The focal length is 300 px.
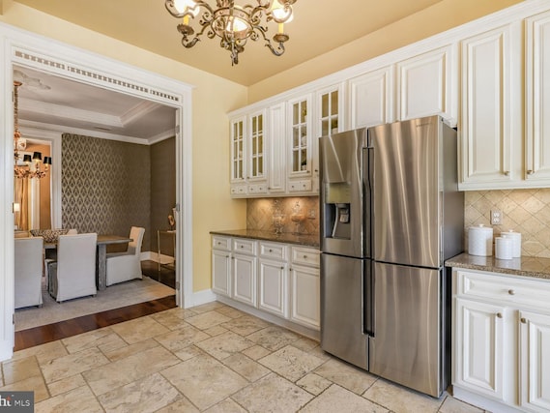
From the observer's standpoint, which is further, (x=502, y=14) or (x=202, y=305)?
(x=202, y=305)

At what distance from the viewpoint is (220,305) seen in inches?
156

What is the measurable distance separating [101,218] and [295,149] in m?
5.02

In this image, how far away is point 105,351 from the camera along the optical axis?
2709 millimetres

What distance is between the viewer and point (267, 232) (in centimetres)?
395

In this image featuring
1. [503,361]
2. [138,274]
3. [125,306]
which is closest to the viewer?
[503,361]

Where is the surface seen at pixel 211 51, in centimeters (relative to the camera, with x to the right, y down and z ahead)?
(-74, -179, 349)

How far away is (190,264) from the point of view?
12.7 ft

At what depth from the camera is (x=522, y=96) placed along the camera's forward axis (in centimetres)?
199

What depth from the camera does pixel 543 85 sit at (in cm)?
191

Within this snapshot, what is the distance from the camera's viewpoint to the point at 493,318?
1.85 meters

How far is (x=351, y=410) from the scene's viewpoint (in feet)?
6.24

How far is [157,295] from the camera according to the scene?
14.4 feet

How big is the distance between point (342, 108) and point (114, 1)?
7.31ft

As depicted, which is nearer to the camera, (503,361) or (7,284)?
(503,361)

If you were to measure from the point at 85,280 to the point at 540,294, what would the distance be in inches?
193

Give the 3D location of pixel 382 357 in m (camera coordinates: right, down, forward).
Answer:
(0.78, 1.10, 2.20)

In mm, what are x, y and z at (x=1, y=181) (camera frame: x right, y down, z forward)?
(-2316, -213, 2562)

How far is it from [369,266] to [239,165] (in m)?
2.48

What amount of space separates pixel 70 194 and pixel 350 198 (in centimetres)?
590

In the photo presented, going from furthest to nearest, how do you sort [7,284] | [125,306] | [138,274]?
[138,274]
[125,306]
[7,284]

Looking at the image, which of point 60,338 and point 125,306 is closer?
point 60,338

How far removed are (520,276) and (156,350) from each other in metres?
2.83
